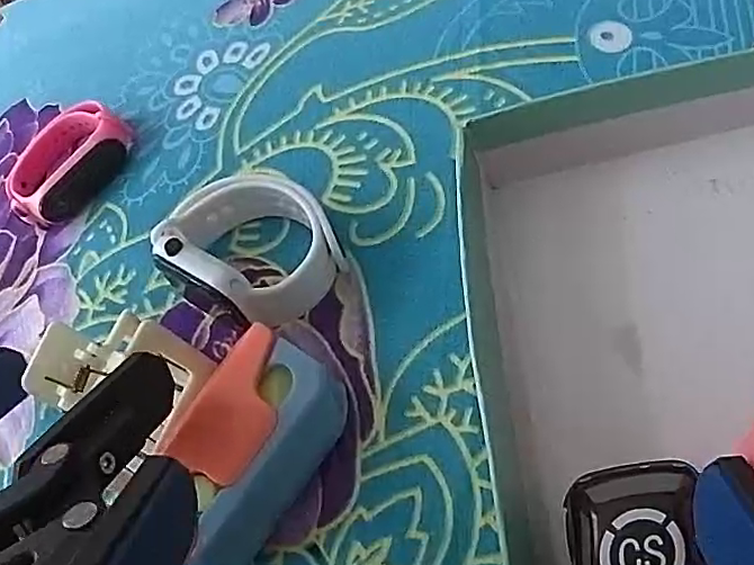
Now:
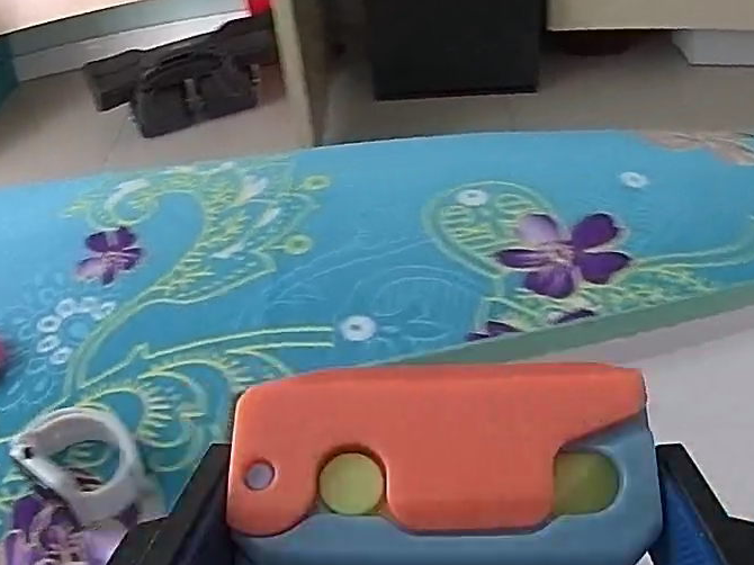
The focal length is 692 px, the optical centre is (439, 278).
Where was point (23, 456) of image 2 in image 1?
[167, 252]
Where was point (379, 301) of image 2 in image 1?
[628, 4]
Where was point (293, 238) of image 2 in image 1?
out of view
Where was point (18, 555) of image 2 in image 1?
hidden
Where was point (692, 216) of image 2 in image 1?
out of view
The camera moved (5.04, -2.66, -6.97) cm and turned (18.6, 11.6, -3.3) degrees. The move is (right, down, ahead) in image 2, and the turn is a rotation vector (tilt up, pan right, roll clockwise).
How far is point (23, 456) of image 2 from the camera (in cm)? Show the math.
Match in image 1: (167, 252)
Lens distortion: too large to triangulate
Depth ≈ 23.8 cm
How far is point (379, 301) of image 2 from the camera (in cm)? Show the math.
Match in image 1: (628, 4)
Lens distortion: too large to triangulate
Depth ≈ 32.4 cm
